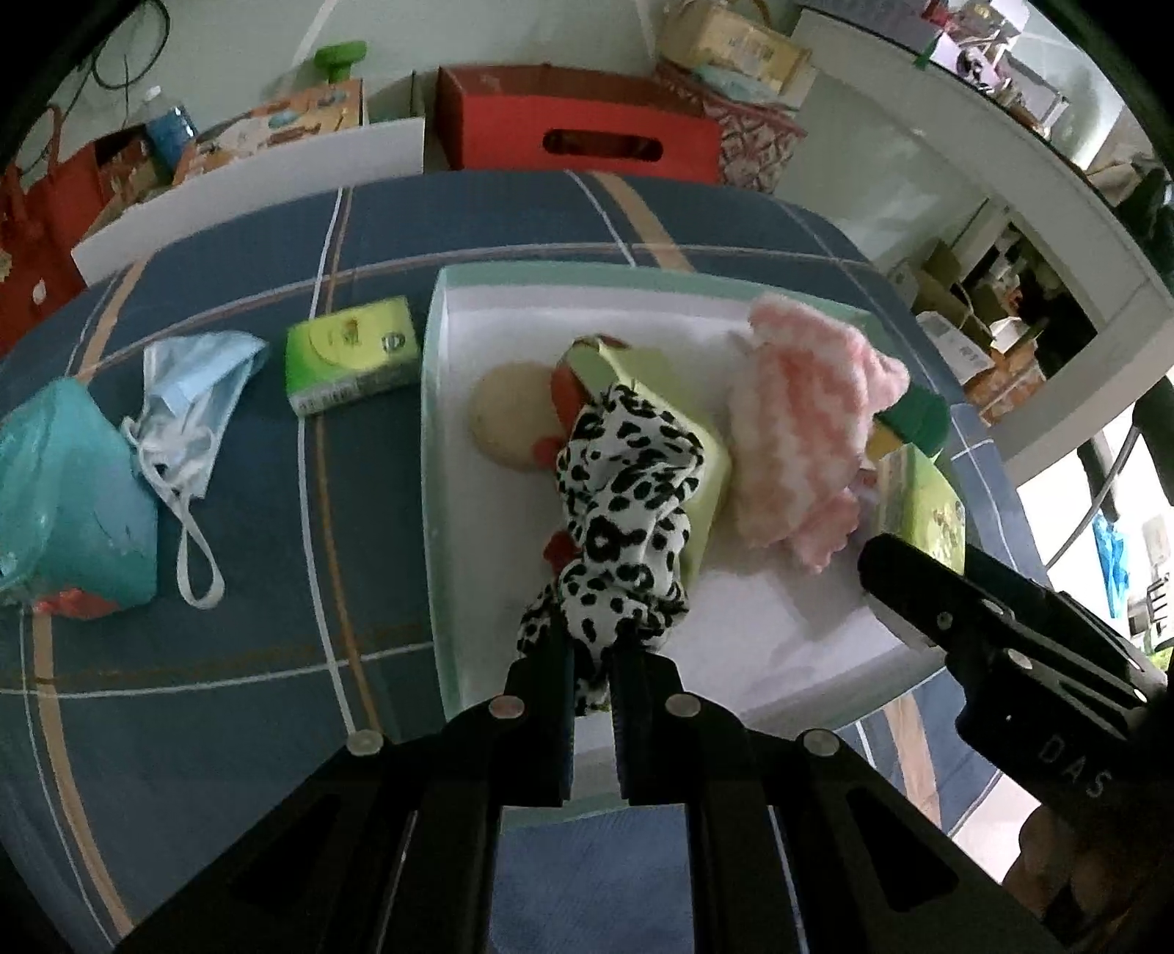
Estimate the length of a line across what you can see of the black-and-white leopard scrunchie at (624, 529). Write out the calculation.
Actual size ≈ 8.6 cm
Edge pixels: (581, 713), (651, 403)
Apparent size = sqrt((651 - 581)^2 + (713 - 403)^2) = 318 px
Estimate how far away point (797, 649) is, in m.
0.18
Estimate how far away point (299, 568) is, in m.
0.15
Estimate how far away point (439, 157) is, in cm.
39.0
